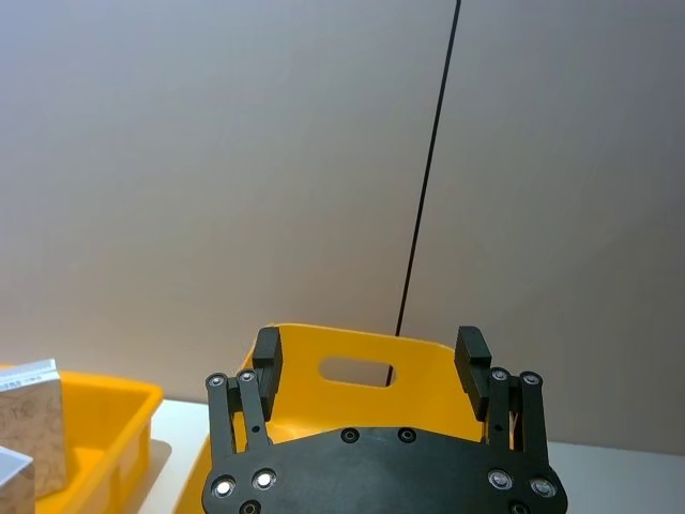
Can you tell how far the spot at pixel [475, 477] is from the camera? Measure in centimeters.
10.7cm
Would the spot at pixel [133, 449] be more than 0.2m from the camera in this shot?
Yes
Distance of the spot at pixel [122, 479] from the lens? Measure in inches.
12.5in
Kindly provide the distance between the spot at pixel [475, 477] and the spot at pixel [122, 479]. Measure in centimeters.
31.5cm
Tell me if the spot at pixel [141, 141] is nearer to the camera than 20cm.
No
